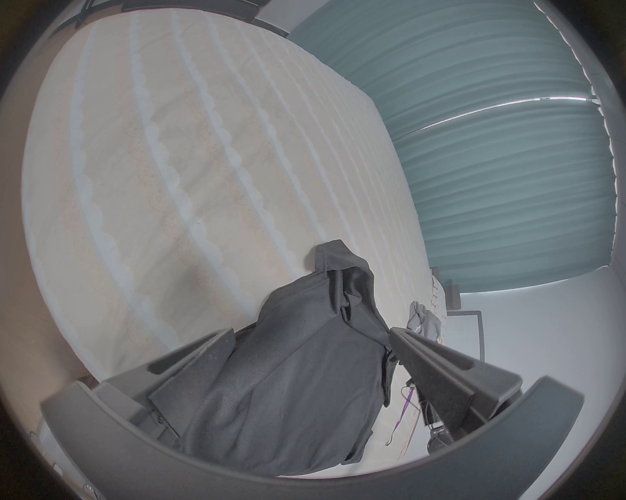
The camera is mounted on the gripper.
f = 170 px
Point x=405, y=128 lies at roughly 1090 millimetres from the camera.
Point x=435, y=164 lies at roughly 1114 millimetres from the camera.
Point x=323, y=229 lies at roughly 269 millimetres from the camera.
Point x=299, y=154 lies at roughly 249 millimetres from the camera.
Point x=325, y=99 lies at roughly 358 millimetres from the camera.
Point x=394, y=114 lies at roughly 1072 millimetres from the camera.
